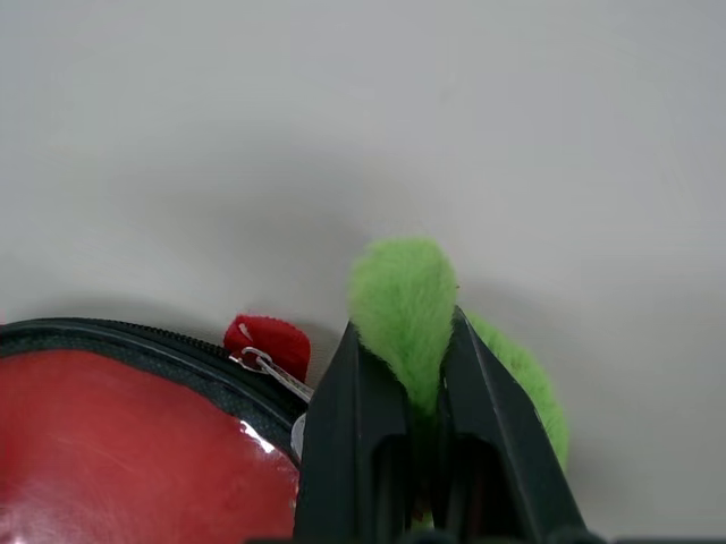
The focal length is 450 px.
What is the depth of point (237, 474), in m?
0.103
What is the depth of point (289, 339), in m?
0.111
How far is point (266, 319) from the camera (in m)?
0.125
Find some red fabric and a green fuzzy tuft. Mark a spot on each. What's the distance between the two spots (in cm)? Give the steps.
Red fabric: at (270, 334), depth ≈ 11.1 cm
Green fuzzy tuft: at (402, 295), depth ≈ 6.8 cm
Difference across the image ≈ 3.1 cm
Depth difference = 11.1 - 6.8 = 4.3 cm
Straight-line distance = √(difference across the image² + depth difference²) = √(3.1² + 4.3²) = 5.3 cm
